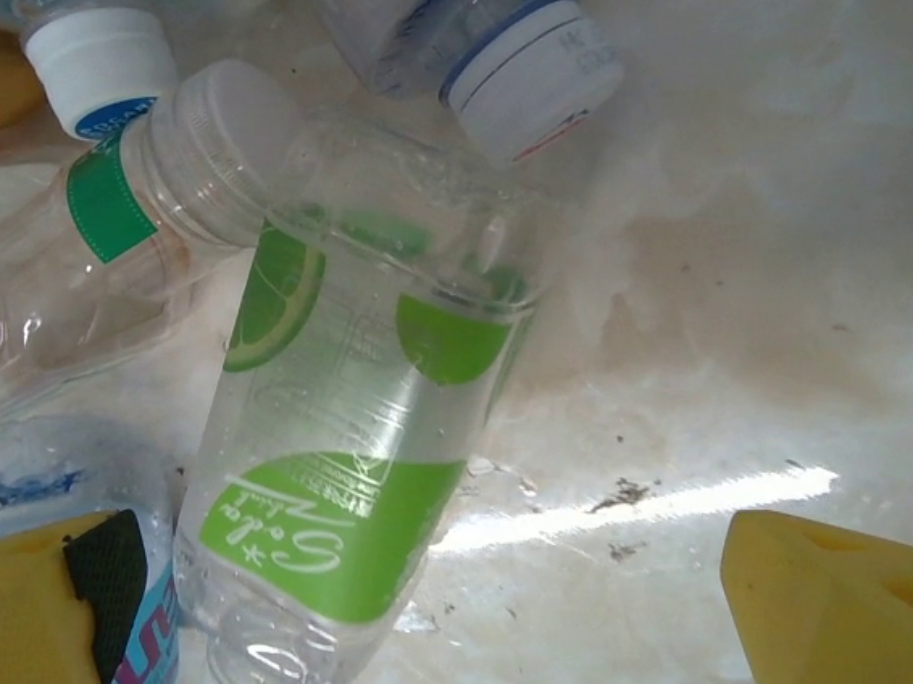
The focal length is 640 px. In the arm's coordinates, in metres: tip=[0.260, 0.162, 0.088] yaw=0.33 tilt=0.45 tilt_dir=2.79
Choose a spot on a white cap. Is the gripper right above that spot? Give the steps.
White cap: pixel (534, 71)
Where the gripper would land: (537, 389)
Offset right in the picture ~ 0.006 m
Offset up in the picture ~ 0.072 m
Picture right, in the arm's axes = (cos(yaw), sin(yaw)) = (cos(0.33), sin(0.33)) = (0.946, 0.324)
Picture up, in the arm's axes = (-sin(yaw), cos(yaw)) = (-0.324, 0.946)
Move = offset right * picture right + offset up * picture up = 0.006 * (0.946, 0.324) + 0.072 * (-0.324, 0.946) = (-0.018, 0.070) m
New position = tip + move = (0.260, 0.162) + (-0.018, 0.070) = (0.242, 0.232) m
Distance to move = sqrt((-0.018)**2 + 0.070**2) = 0.072 m
Lined up (within 0.02 m)? 0.072 >= 0.02, so no
